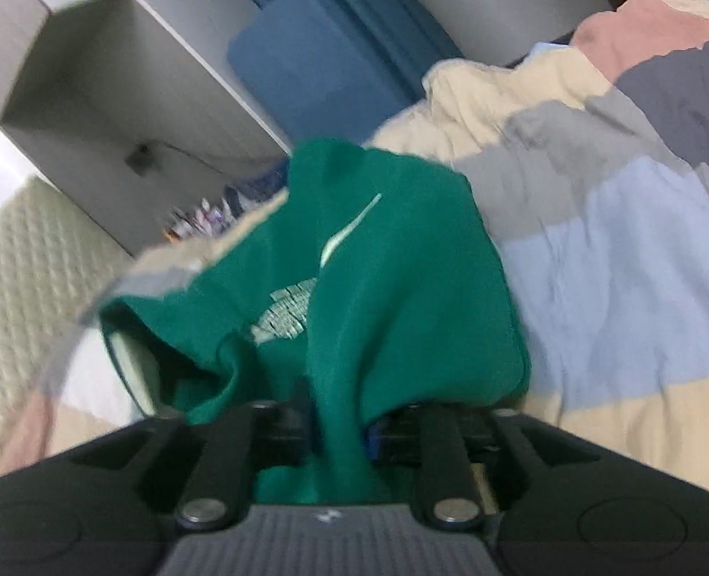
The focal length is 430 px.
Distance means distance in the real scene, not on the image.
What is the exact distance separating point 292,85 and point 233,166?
1.427 feet

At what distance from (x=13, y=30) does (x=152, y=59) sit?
0.592m

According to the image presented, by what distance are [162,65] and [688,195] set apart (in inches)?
65.13

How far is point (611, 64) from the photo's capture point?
1.285ft

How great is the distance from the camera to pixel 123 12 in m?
1.185

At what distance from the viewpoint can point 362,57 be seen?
1304 mm

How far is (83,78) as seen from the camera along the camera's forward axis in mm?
1348

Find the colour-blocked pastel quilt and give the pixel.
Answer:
(632, 284)

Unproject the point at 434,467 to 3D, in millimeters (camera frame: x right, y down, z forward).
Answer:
(14, 31, 71)

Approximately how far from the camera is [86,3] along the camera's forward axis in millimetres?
943

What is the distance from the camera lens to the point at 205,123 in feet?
4.967

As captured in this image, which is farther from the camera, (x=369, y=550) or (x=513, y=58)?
(x=513, y=58)

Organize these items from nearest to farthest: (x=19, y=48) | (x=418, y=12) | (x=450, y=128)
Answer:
(x=450, y=128) → (x=19, y=48) → (x=418, y=12)

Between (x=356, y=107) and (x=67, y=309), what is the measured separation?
1.152 m

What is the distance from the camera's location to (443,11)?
1.980 m

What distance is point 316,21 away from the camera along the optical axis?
4.050ft

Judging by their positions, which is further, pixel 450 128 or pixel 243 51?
pixel 243 51

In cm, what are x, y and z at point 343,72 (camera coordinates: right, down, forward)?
(-3.1, -73.4, 134.3)
